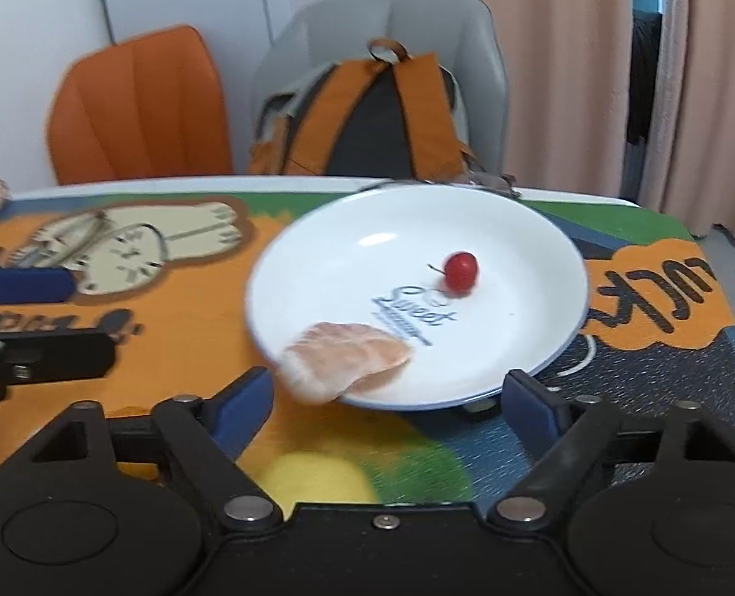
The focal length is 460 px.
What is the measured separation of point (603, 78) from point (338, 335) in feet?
4.543

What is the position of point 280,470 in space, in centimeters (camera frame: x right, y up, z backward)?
(-3.4, -6.6, -16.8)

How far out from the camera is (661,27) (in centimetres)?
107.4

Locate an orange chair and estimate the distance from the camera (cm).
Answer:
(136,109), 96.7 cm

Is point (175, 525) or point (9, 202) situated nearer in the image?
point (175, 525)

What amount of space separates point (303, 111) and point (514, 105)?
2.983ft

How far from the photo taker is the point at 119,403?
10.54 inches

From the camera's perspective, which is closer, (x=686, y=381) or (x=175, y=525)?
(x=175, y=525)

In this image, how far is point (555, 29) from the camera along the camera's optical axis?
112.5 cm

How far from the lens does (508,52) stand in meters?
1.227

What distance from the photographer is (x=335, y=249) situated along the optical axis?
332 mm

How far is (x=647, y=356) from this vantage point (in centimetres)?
24.7

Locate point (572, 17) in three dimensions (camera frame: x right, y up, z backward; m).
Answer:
(0.604, 0.823, -1.087)

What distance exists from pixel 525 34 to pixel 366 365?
4.409ft

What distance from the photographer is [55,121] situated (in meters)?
0.875

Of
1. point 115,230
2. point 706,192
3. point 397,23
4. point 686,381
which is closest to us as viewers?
point 686,381

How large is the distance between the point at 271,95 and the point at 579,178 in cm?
112.0

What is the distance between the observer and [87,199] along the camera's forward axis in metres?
0.526
